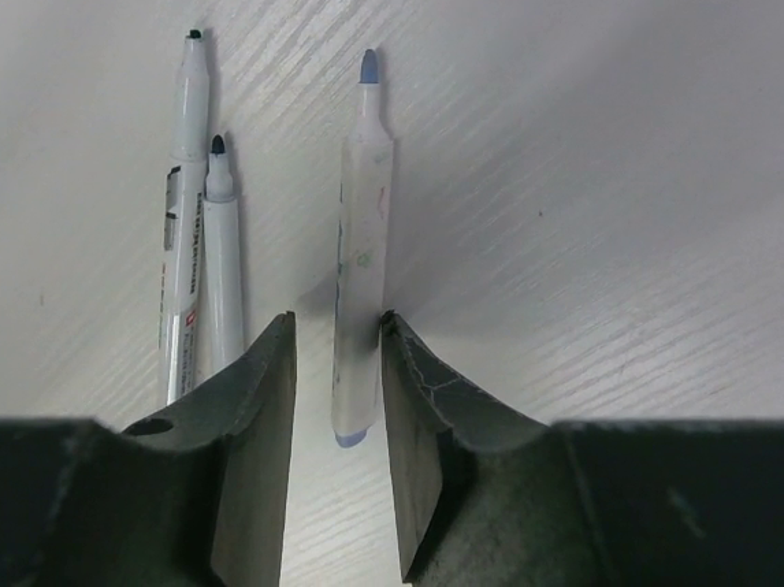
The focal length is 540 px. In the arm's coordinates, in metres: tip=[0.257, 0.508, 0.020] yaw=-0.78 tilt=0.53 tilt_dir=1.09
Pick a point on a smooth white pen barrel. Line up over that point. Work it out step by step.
Smooth white pen barrel: at (359, 272)
Spot straight below the gripper: (339, 320)
Offset right in the picture ≈ 0.006 m
Offset up in the picture ≈ 0.017 m
Picture right, in the arm's axes = (cos(yaw), sin(yaw)) = (cos(-0.78), sin(-0.78)) = (0.711, -0.703)
Picture up, in the arm's axes = (-sin(yaw), cos(yaw)) = (0.703, 0.711)
Move = offset right × picture right + offset up × picture up = 0.006 × (0.711, -0.703) + 0.017 × (0.703, 0.711) = (0.016, 0.008) m
Target = tip + move = (0.257, 0.508) + (0.016, 0.008) = (0.273, 0.516) m
Length of the move = √(0.016² + 0.008²) = 0.018 m
Lined up before moving (within 0.02 m)? 0.018 < 0.02, so yes
